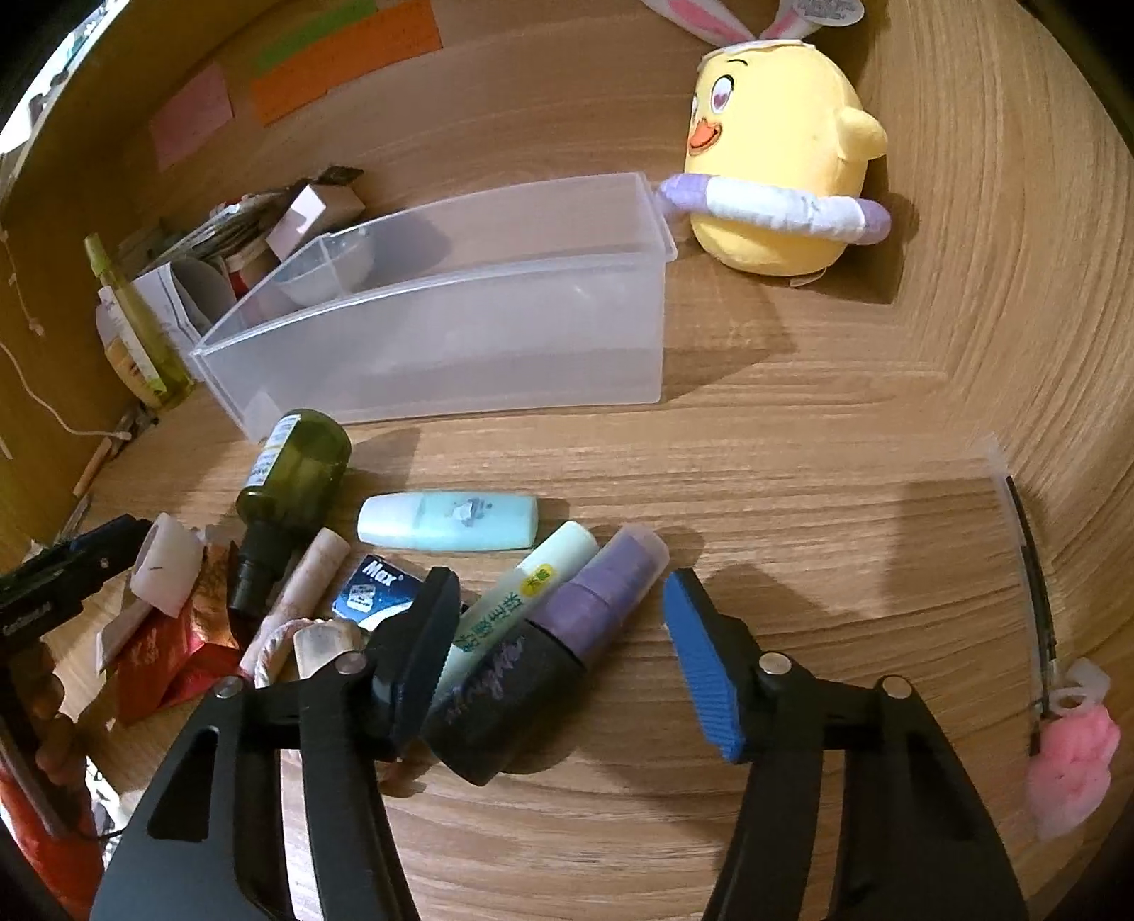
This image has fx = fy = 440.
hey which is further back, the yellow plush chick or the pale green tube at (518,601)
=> yellow plush chick
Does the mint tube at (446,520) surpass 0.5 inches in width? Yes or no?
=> Yes
